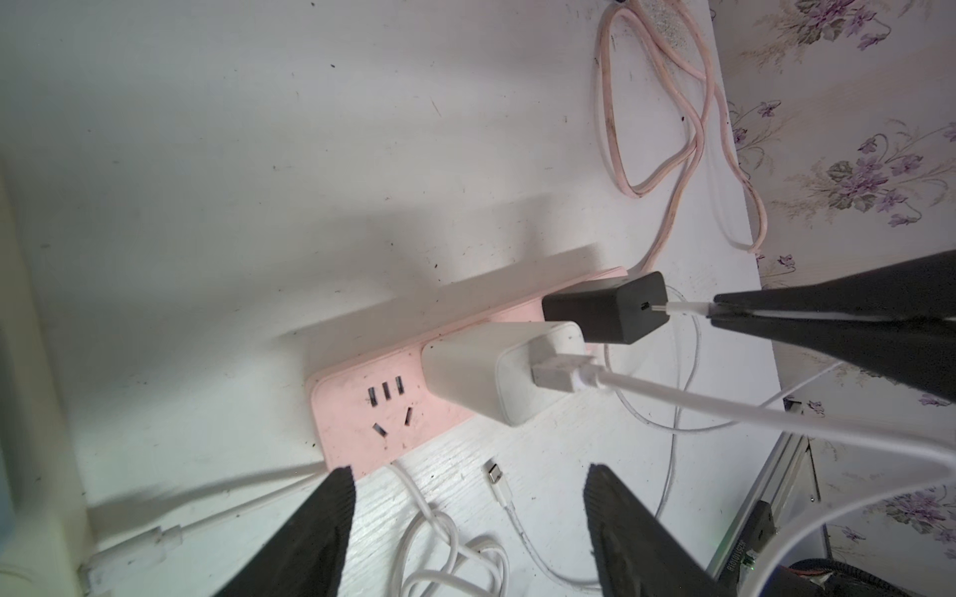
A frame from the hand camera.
In the horizontal range covered by the pink power strip located at (376, 411) and the black adapter located at (609, 305), is the black adapter located at (609, 305) at the left or right end? right
If something were placed exactly halfway between the black adapter located at (609, 305) and the pink power strip located at (376, 411), would it appear to the left of the black adapter located at (609, 305)? yes
